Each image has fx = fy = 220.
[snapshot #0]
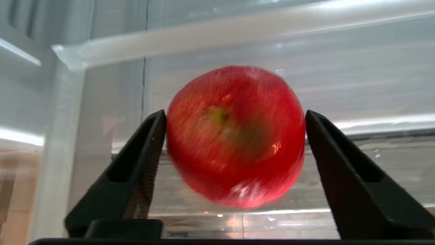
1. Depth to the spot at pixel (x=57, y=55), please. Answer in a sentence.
The camera is 22.0 centimeters from the spot at pixel (x=57, y=55).
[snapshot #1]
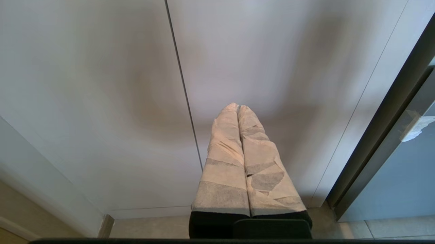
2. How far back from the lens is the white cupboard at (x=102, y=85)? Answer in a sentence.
The camera is 49.6 centimeters from the white cupboard at (x=102, y=85).
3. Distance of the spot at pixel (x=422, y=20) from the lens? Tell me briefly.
Roughly 44.5 centimeters.
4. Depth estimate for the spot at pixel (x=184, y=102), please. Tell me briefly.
Around 55.0 centimeters.
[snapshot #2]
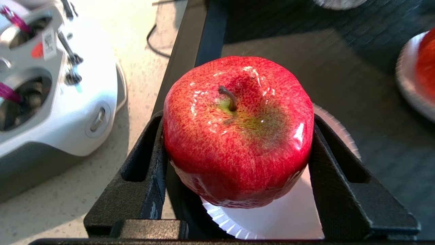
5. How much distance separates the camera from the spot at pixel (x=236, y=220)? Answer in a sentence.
The depth is 14.0 centimeters.
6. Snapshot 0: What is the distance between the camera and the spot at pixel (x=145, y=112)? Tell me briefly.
Looks like 25.6 centimeters.
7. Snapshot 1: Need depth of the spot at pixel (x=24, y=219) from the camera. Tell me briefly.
Looks like 57.7 centimeters.
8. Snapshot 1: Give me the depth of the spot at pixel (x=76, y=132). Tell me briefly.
Approximately 59.4 centimeters.
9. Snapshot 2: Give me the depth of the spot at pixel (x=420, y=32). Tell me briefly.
Roughly 20.8 centimeters from the viewpoint.
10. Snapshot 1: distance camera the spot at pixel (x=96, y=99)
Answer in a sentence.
The camera is 52.2 centimeters from the spot at pixel (x=96, y=99).
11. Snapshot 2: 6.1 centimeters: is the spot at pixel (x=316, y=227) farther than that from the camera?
Yes
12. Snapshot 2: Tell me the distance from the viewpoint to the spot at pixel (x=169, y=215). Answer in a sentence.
Its depth is about 17.3 centimeters.
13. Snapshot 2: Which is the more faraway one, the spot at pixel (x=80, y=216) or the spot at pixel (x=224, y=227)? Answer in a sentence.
I think the spot at pixel (x=80, y=216).
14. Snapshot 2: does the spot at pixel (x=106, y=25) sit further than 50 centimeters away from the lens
No
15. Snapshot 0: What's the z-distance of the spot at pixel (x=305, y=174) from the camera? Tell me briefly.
Depth: 21.7 centimeters.
